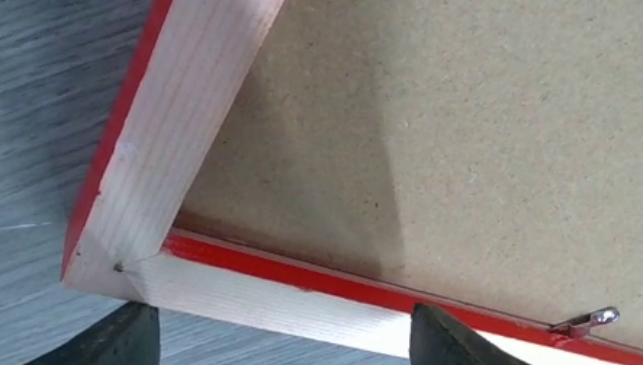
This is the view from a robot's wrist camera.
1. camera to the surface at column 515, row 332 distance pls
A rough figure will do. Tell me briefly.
I'd say 183 mm.
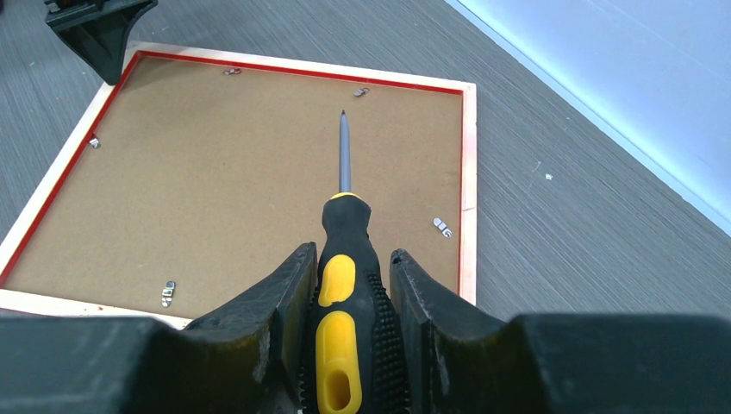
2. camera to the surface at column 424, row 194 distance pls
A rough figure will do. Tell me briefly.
I'd say 390 mm.
